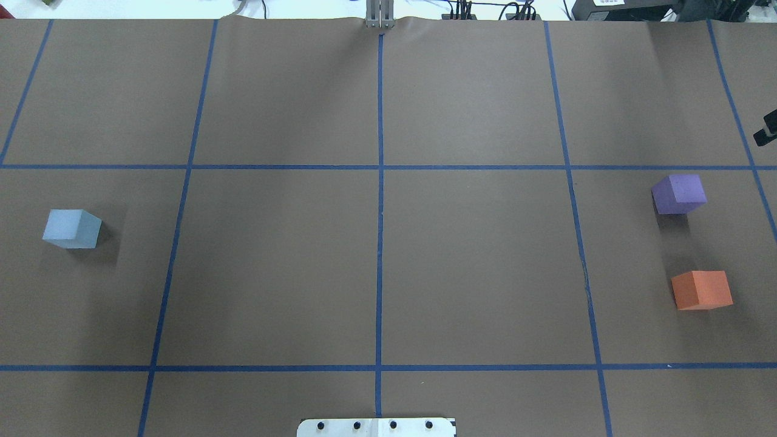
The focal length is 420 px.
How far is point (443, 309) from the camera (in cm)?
79.6
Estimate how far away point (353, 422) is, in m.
0.715
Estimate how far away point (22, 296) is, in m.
0.789
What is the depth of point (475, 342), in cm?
77.7
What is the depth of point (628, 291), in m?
0.816
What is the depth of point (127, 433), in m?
0.710
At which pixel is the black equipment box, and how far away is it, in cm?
(721, 10), 114.8 cm
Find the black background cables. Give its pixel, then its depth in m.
(464, 7), 1.131 m
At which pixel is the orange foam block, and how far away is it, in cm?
(692, 290), 76.1 cm
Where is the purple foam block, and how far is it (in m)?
(674, 193), 0.820 m
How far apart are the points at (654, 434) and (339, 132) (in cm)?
82.2
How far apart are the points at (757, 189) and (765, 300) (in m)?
0.237
